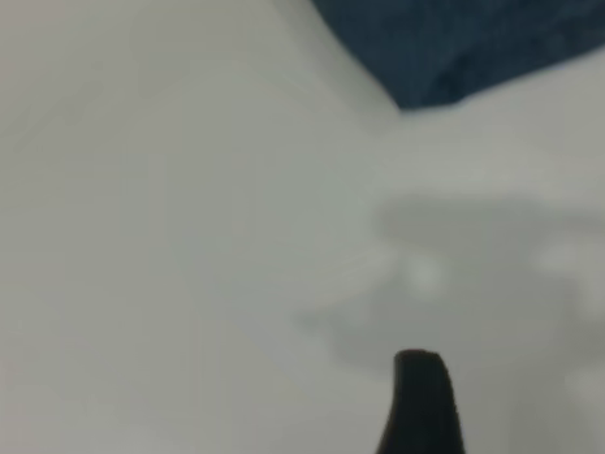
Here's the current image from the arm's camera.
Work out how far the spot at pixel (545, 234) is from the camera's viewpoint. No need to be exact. 17 inches.
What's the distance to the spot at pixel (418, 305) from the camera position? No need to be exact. 17 inches.
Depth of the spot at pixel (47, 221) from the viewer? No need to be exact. 18 inches.
